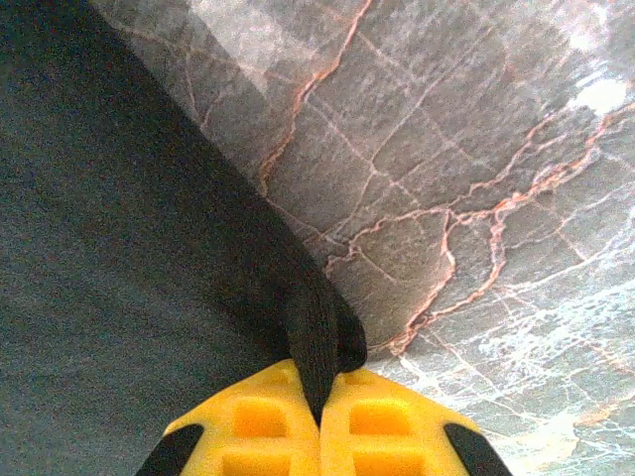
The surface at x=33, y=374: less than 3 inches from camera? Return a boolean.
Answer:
false
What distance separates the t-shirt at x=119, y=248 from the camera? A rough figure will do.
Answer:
About 8 centimeters.
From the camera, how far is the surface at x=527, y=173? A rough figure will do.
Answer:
Roughly 6 centimeters.
